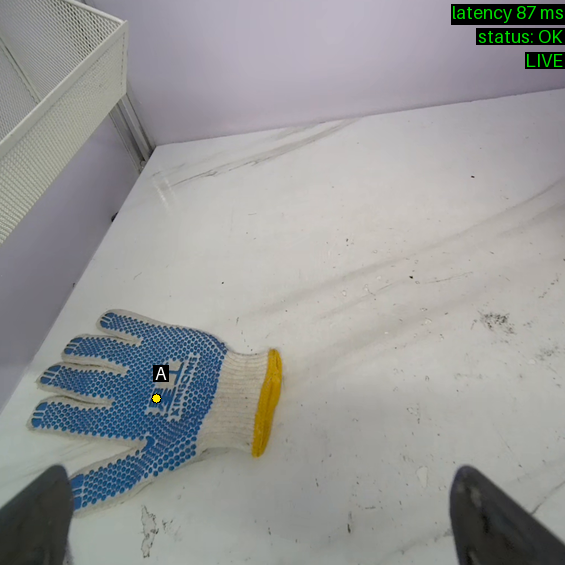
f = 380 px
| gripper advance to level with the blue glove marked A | 16.7cm |
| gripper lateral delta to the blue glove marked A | left: 8.3cm |
